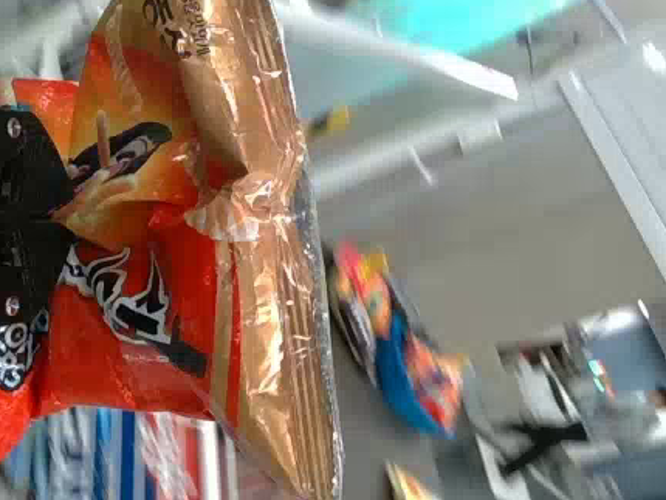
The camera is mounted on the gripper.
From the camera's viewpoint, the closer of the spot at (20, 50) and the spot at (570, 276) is the spot at (20, 50).
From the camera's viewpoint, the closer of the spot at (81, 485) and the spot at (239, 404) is the spot at (239, 404).
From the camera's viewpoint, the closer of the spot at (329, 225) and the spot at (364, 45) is the spot at (364, 45).
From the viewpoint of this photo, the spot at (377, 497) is 1.241 m away.
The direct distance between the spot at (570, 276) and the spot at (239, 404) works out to 1.870 m.
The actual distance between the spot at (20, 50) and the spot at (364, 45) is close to 0.222 m.
